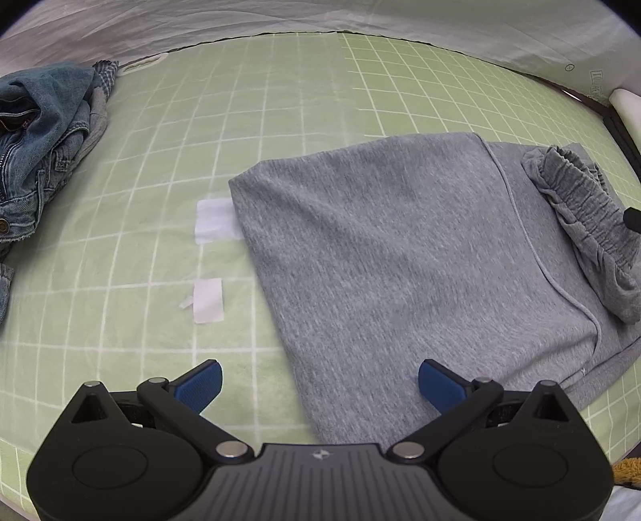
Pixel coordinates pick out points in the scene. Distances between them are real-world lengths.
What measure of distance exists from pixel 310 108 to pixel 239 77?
0.396 ft

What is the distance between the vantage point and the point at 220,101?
269mm

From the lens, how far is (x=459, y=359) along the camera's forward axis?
0.534 feet

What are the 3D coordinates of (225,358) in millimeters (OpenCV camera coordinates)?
(-58, 41, 175)

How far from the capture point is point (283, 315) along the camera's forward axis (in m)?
0.168

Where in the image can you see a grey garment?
(400,249)

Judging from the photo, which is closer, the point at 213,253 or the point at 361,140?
the point at 213,253

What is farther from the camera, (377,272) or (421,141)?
(421,141)

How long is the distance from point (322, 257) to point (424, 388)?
0.323 ft

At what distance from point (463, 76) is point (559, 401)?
0.483 m

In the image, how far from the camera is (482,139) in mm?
225

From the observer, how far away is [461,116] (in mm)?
284

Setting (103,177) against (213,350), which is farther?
(103,177)

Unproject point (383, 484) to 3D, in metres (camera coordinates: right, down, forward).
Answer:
(0.013, 0.038, 0.049)

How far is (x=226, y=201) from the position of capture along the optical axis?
0.702 ft

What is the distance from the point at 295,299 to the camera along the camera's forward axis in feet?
0.563

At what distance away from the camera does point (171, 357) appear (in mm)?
173

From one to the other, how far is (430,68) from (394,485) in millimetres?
489
